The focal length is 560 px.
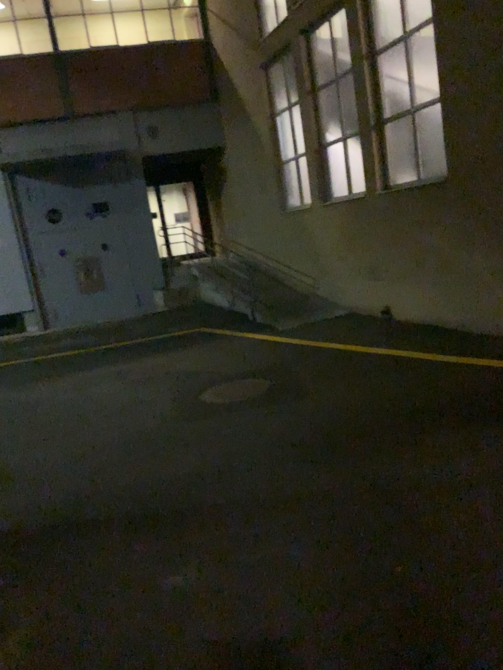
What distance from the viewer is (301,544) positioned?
2.72m

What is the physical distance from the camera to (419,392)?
466 cm

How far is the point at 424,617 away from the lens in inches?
82.6

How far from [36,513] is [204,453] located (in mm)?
1215

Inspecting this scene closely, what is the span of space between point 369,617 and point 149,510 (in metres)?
1.63

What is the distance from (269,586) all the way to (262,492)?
0.93 meters

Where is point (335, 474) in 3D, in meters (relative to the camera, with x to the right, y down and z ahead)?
(0.52, 0.90, 3.44)

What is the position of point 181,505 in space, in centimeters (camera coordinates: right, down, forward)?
(-42, 108, 337)

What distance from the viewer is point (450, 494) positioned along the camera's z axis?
2.96 meters

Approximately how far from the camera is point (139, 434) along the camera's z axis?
15.9 feet

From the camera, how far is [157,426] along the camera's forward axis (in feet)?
16.3

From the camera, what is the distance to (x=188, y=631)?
7.36ft

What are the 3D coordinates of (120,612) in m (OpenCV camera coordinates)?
(-0.57, 1.24, 2.43)

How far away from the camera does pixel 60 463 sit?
14.5 ft

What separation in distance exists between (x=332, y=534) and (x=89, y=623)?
119 centimetres

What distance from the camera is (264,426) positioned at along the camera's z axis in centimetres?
450
